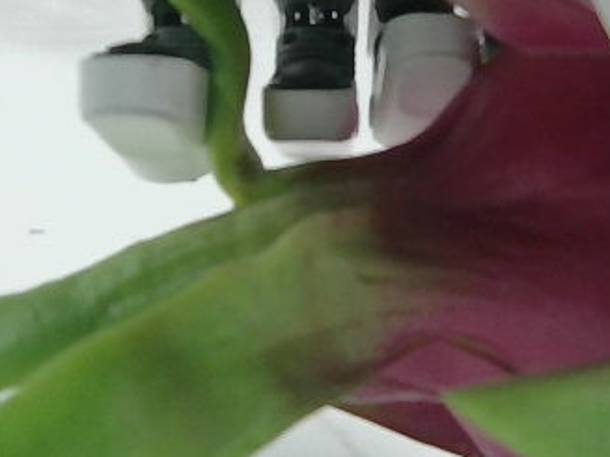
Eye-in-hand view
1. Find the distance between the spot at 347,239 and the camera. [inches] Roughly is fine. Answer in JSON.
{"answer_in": 5}
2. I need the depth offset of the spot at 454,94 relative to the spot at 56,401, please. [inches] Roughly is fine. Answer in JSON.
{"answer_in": 1}
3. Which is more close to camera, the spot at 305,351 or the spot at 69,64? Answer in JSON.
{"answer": "spot at 305,351"}
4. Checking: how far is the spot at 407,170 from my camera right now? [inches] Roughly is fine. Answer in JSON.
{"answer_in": 5}
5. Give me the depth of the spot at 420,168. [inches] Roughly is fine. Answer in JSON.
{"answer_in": 5}
